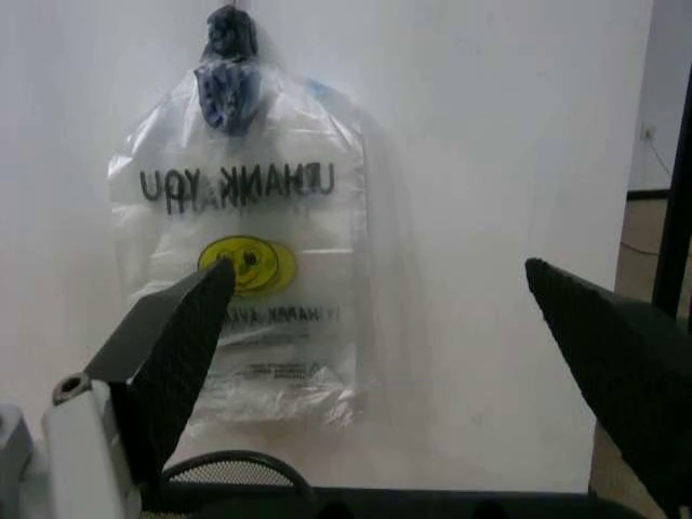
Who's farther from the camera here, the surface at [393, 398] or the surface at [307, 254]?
the surface at [393, 398]

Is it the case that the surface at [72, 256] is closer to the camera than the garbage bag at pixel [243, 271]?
no

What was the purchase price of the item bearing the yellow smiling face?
Cannot be determined from the photo

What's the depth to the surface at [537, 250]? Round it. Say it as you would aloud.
forty-eight centimetres

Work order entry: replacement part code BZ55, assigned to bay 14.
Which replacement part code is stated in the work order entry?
Part code BZ55

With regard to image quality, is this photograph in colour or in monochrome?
Colour

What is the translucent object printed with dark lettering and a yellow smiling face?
Bag

